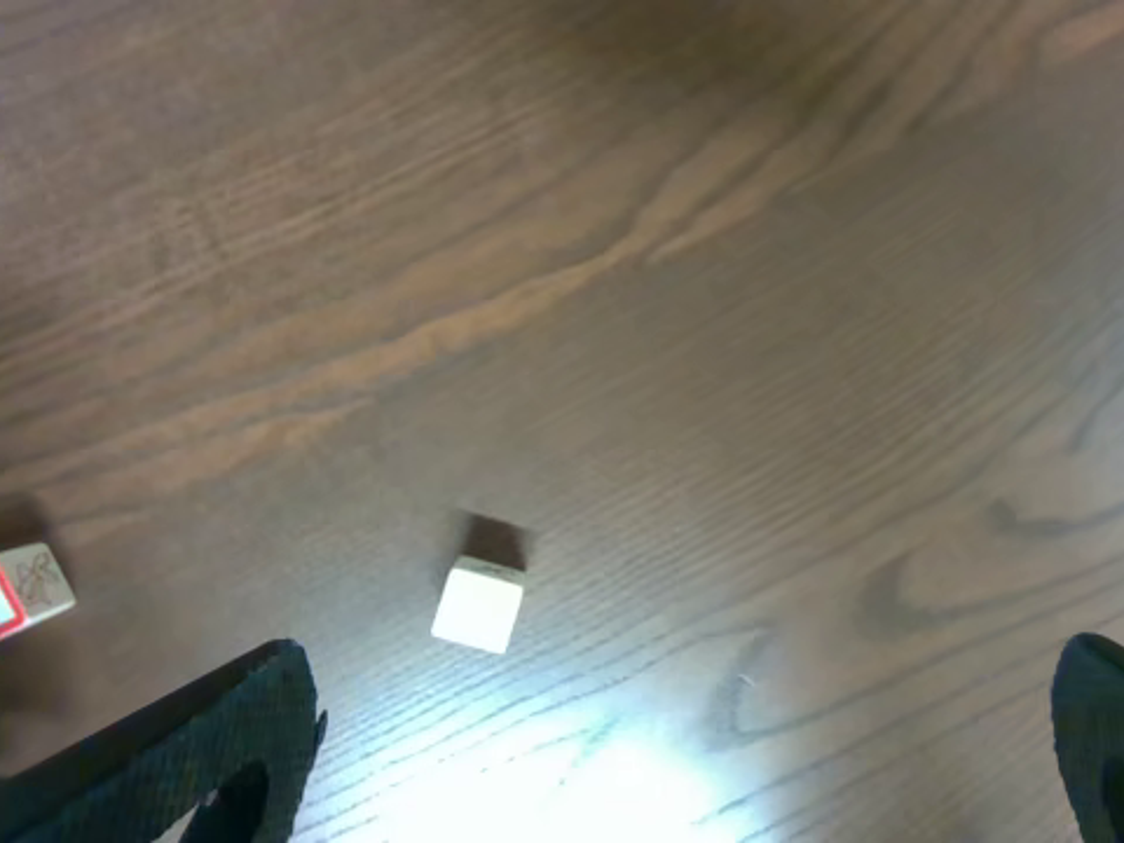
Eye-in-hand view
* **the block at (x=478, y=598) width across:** 31 mm
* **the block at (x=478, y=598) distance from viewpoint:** 314 mm
